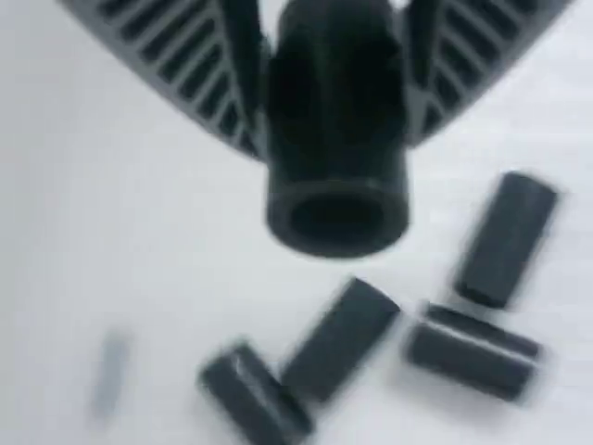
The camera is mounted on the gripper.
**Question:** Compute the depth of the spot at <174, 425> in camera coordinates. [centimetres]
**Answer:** 28.9 centimetres

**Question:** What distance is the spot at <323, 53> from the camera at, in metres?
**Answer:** 0.111 metres

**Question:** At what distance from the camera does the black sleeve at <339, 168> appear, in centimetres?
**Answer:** 10.0 centimetres

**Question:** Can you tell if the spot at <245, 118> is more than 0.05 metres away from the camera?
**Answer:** yes

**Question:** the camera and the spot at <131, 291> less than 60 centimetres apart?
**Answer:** yes

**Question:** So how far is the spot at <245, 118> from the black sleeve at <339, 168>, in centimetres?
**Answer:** 3.3 centimetres

